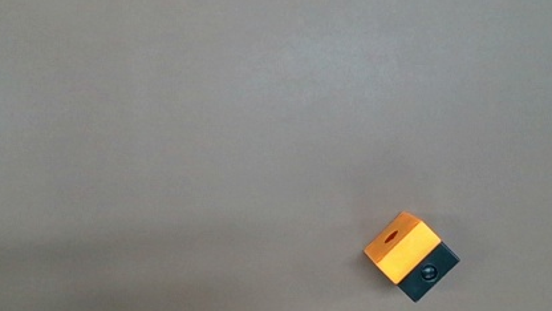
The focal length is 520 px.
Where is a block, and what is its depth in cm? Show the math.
Pixel: (406, 251)
Edges: (384, 228), (437, 281)
Size in pixels = sqrt((437 - 384)**2 + (281 - 228)**2) = 75 px
True size ~ 8.9 cm
Depth = focal length * true size / size in pixels = 520 * 8.9 / 75 = 61.7 cm
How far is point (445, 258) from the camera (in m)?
0.574
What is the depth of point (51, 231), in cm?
65.6
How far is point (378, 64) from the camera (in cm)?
62.5
